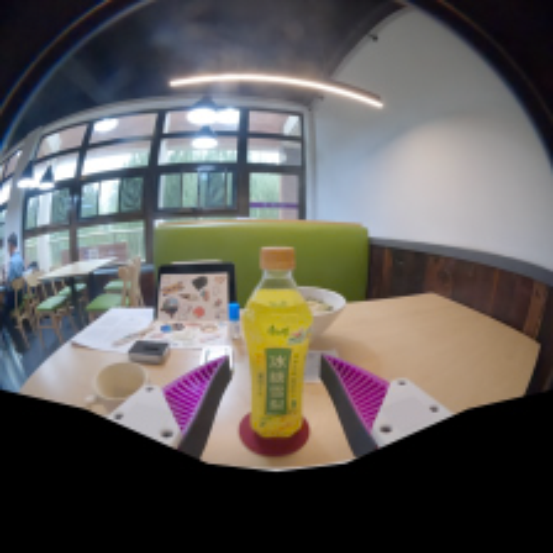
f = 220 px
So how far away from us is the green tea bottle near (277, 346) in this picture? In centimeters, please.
About 16.4 cm.
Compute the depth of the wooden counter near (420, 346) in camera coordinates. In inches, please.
About 15.9 in.
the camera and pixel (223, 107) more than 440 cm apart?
No.
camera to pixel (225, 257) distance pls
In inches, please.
About 47.1 in.
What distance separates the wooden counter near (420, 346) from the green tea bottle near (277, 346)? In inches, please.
About 16.9 in.
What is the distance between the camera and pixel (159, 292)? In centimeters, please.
About 58.7 cm.
